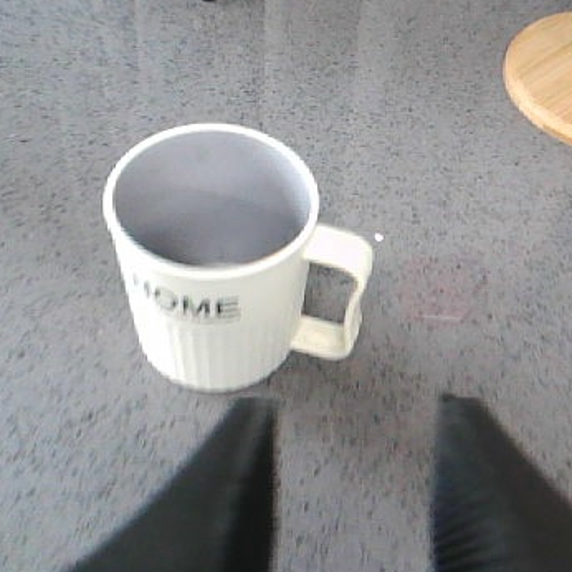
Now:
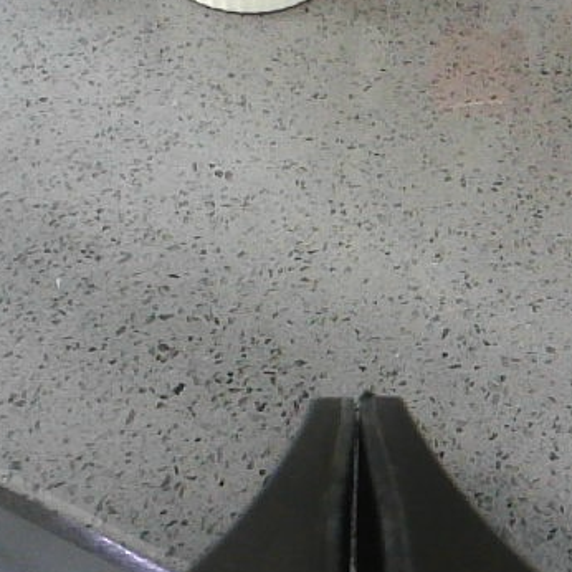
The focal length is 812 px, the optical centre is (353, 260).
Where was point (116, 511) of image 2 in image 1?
out of view
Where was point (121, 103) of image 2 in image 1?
[100, 494]
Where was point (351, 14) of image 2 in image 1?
[307, 387]
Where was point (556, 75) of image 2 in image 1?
hidden
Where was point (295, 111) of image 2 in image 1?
hidden
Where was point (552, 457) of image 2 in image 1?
out of view
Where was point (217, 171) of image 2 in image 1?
hidden
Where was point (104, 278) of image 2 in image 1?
out of view
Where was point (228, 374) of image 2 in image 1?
out of view
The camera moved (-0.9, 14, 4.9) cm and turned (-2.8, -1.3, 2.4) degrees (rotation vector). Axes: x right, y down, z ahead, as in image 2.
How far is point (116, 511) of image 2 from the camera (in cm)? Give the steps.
In image 1: out of view, so can't triangulate
Depth ≈ 21.3 cm
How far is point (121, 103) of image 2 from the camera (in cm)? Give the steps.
In image 1: (100, 494)
Lens distortion: small
Without the rotation = (100, 494) rotated by (2.8, 1.3, -2.4) degrees = (132, 460)
Disparity in y = 460 − 103 = 357 px
Pixels from centre = 460 − 260 = 200 px
Depth = (focal length × move down − pixels from centre × move ahead) ÷ disparity = (812 × 14 − 200 × 4.9) ÷ 357 = (11368 − 980) ÷ 357 = 10388 ÷ 357 = 29.1 cm
